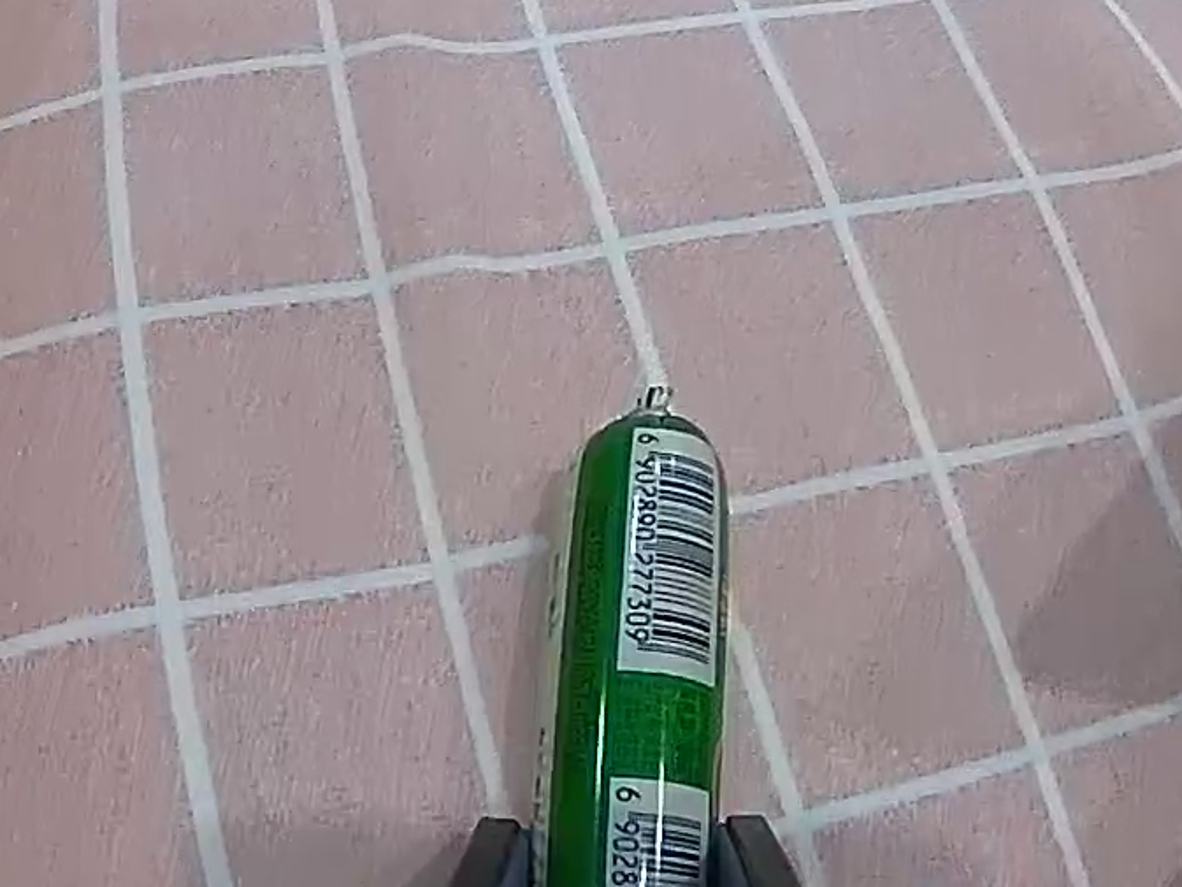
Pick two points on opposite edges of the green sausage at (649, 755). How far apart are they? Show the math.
Real size ≈ 2.0 cm
Edges: (544, 750), (721, 760)
Apparent size = √((721 − 544)² + (760 − 750)²) = 177 px
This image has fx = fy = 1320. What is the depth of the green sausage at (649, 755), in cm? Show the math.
Distance from the camera = focal length × real size ÷ apparent size = 1320 × 2.0 ÷ 177 = 14.9 cm
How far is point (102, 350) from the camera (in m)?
0.187
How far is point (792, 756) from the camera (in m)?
0.180
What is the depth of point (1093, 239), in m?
0.219
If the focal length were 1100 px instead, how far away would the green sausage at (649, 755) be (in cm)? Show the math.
Distance from the camera = focal length × real size ÷ apparent size = 1100 × 2.0 ÷ 177 = 12.4 cm
